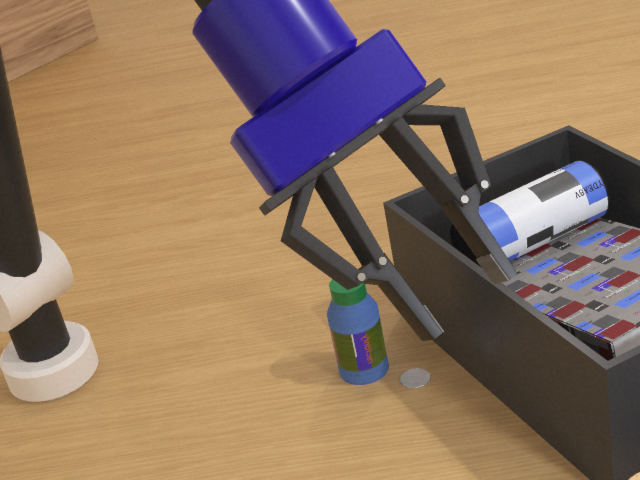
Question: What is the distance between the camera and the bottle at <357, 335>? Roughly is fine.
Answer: It's about 93 centimetres away.

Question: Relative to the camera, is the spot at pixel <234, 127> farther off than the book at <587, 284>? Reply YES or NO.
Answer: YES

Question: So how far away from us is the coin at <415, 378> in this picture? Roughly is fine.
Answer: 95 centimetres.

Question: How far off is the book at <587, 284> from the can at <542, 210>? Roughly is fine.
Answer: Straight line: 9 centimetres.

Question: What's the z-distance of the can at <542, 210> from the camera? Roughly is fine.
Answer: Close to 93 centimetres.

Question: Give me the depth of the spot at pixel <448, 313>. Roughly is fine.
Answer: Roughly 94 centimetres.

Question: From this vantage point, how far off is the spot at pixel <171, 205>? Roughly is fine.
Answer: Maybe 130 centimetres.

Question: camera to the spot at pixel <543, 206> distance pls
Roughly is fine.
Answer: 93 centimetres or so.

